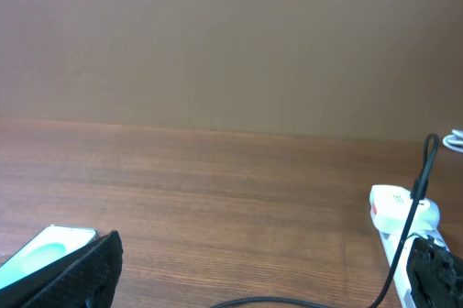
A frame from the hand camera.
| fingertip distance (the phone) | 13.6 inches. |
